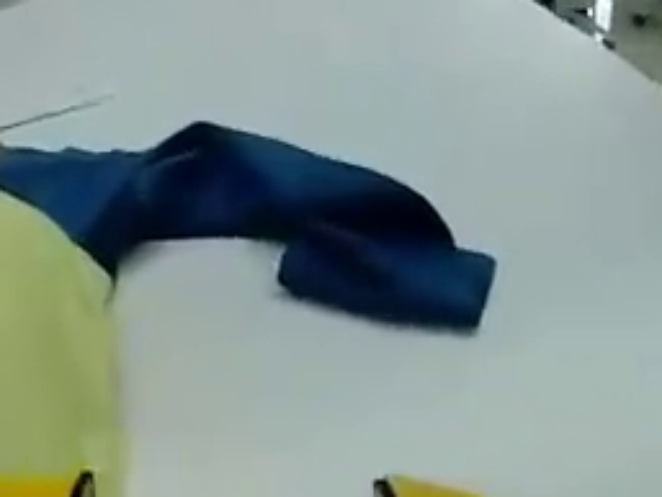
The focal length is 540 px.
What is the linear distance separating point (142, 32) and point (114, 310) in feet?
1.420

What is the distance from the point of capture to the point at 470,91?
14.76 inches

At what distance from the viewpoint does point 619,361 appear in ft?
0.659

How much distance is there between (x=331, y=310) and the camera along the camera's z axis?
0.774ft

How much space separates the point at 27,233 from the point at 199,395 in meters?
0.164

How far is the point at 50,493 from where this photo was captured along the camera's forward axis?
8.2 centimetres

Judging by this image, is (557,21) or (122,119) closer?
(122,119)

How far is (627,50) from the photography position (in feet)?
7.236

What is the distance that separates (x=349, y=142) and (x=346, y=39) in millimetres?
179

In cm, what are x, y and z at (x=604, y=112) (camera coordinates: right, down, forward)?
(19.7, -9.2, 34.3)

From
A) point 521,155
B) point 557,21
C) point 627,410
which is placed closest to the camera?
point 627,410

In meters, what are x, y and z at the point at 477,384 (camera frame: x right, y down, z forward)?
(0.058, 0.052, 0.202)

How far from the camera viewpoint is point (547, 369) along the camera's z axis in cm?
20.3

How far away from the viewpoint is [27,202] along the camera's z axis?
317 millimetres

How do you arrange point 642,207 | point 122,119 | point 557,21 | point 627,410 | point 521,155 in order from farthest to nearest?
1. point 557,21
2. point 122,119
3. point 521,155
4. point 642,207
5. point 627,410

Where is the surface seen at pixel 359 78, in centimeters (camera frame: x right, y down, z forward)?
(2.5, -12.9, 40.2)

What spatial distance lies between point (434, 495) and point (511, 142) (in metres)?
0.266

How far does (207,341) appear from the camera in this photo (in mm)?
228

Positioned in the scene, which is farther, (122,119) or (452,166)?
(122,119)

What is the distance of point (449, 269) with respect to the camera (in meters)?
0.241

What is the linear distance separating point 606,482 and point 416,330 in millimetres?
101

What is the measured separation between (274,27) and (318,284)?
0.362m

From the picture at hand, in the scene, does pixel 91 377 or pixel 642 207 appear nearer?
pixel 91 377
